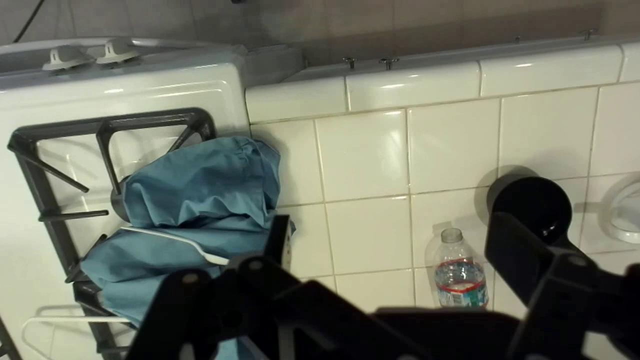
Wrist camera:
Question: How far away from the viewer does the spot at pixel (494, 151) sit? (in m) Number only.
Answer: 0.460

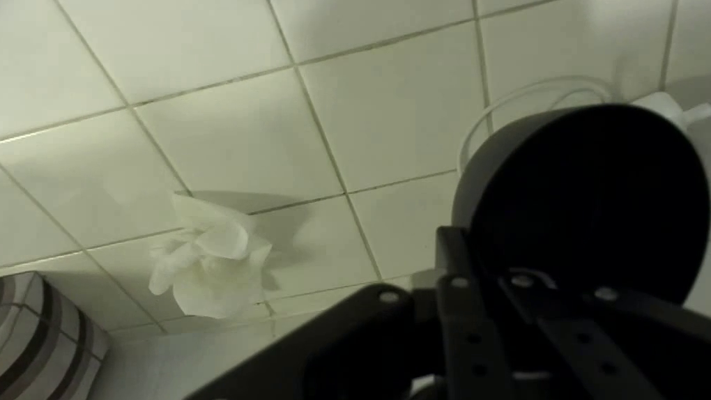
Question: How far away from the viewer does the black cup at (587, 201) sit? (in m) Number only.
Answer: 0.202

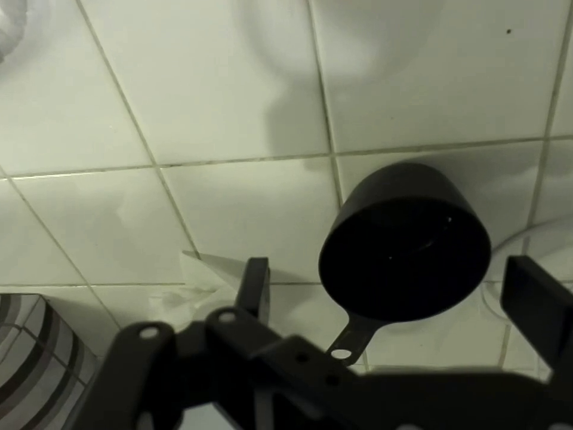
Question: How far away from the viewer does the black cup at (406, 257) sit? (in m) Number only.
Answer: 0.279

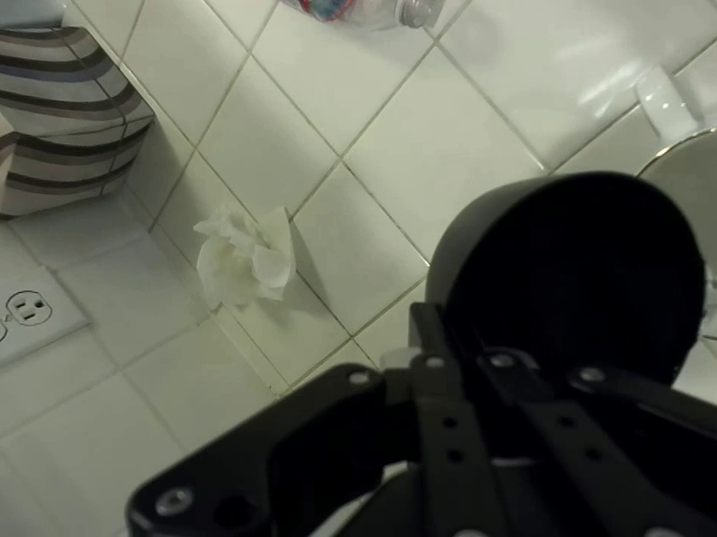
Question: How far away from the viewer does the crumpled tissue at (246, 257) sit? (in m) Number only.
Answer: 0.488

